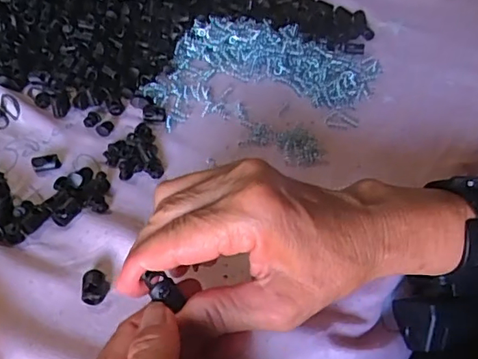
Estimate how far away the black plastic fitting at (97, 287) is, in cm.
32.2
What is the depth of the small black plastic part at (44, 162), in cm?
40.8
